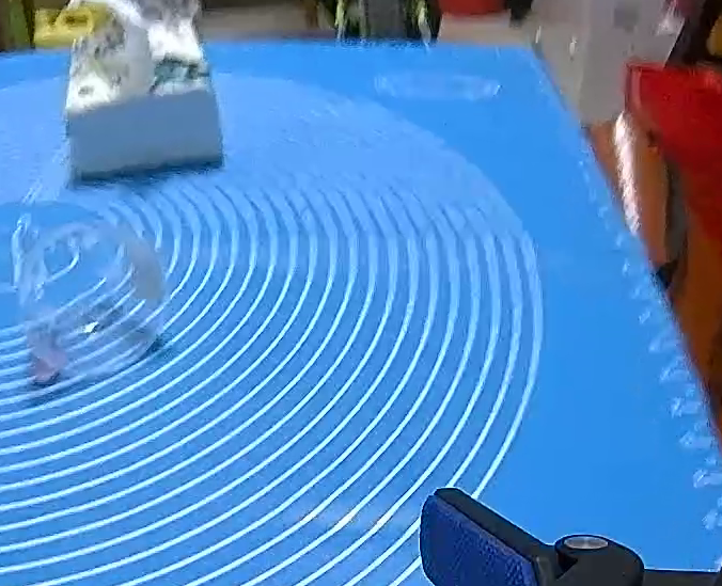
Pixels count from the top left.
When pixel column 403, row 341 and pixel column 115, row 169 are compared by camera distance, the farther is pixel column 115, row 169.
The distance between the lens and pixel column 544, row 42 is 1895 millimetres.
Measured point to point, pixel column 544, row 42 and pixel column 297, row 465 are 1817 millimetres apart.
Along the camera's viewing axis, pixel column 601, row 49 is 1503 millimetres out.
